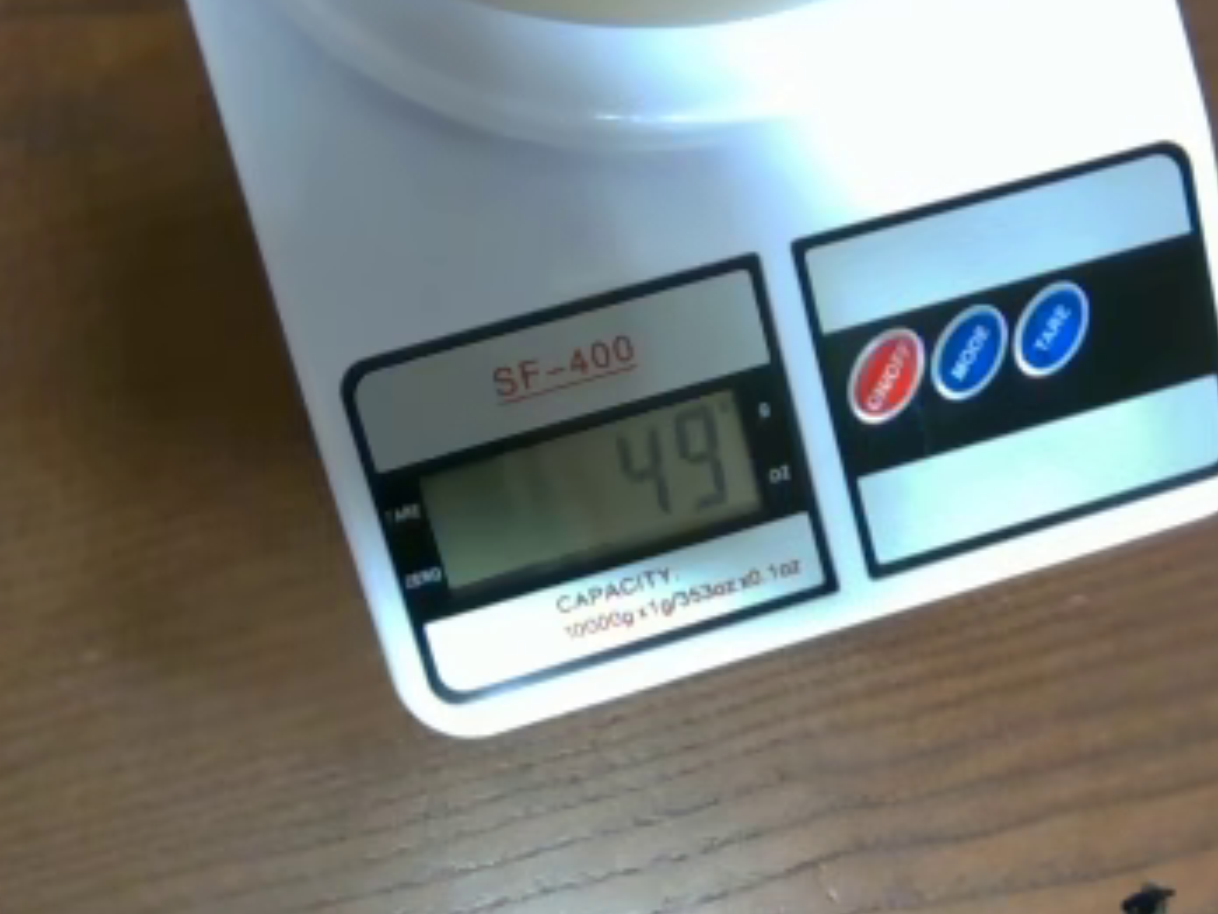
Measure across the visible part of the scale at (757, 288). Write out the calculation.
Physical size ≈ 14.7 cm
Edge pixels: (295, 357), (1199, 94)
Size in the image = √((1199 - 295)² + (357 - 94)²) = 941 px
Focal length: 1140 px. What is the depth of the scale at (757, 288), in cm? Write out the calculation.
Depth = focal length · physical size / size in the image = 1140 · 14.7 / 941 = 17.8 cm
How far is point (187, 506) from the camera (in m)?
0.189
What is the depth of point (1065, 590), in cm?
20.3
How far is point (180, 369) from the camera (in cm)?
18.9
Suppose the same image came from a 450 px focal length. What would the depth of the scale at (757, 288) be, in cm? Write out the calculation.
Depth = focal length · physical size / size in the image = 450 · 14.7 / 941 = 7.0 cm
